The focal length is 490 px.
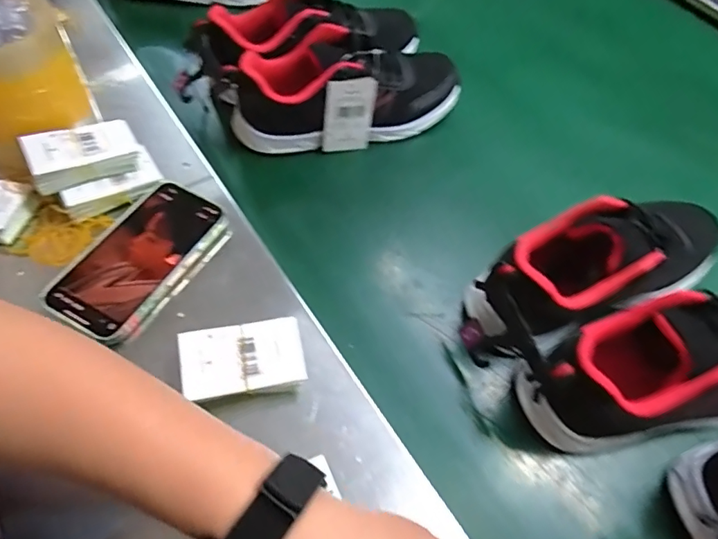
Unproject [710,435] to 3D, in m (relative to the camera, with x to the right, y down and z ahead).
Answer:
(0.281, 0.133, 0.392)

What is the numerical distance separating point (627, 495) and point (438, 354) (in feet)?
0.580

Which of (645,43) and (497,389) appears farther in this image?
(645,43)

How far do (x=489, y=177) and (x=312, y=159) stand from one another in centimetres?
19.2

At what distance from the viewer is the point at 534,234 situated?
0.407m

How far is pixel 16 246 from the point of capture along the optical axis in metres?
0.412

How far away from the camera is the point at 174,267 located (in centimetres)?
39.5

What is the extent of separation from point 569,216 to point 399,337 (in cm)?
17.5

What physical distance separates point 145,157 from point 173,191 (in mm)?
42

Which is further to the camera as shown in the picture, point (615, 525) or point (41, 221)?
point (41, 221)

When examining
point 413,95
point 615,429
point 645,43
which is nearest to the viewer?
point 615,429

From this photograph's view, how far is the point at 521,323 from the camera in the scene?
1.156 feet

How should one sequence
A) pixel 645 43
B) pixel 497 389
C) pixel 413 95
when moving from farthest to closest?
pixel 645 43, pixel 413 95, pixel 497 389

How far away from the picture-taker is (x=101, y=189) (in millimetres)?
421

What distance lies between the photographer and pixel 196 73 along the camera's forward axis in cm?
51.4

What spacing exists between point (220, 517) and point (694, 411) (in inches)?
13.50

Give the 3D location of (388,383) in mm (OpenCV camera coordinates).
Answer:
(25, 99, 425)

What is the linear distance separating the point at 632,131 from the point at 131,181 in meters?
0.550

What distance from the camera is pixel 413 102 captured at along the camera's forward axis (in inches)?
20.96

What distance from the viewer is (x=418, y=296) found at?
0.446 metres

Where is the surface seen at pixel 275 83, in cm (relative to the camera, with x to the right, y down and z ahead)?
(-9.1, -20.3, 53.3)

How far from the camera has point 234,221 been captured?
0.444m
